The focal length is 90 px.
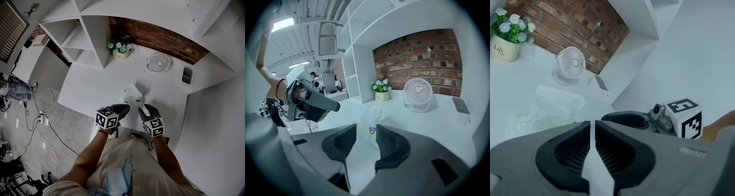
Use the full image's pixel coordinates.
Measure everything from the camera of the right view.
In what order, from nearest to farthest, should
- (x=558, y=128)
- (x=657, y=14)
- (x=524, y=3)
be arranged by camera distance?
(x=558, y=128), (x=524, y=3), (x=657, y=14)

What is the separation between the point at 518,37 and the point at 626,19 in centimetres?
60.0

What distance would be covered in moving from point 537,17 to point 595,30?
36.1 centimetres

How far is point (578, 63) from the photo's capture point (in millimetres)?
398

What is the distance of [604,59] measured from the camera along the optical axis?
2.399 ft

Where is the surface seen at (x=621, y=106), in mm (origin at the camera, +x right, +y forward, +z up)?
(86, 949, -80)

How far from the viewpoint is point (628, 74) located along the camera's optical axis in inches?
22.91

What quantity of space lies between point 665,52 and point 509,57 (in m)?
1.065

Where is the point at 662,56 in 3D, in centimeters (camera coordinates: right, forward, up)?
(46.5, 77.0, 34.7)

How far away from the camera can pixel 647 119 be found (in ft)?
0.715

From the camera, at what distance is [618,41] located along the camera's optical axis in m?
0.677

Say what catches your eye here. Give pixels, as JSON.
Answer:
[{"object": "pack", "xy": [549, 108]}]

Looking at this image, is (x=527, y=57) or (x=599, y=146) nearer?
(x=599, y=146)

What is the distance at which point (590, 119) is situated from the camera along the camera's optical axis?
0.402 meters

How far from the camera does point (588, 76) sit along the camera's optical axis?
2.047 feet

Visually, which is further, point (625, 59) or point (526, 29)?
point (625, 59)

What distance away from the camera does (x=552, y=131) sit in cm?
8.0

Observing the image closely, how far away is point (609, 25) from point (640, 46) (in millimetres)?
262
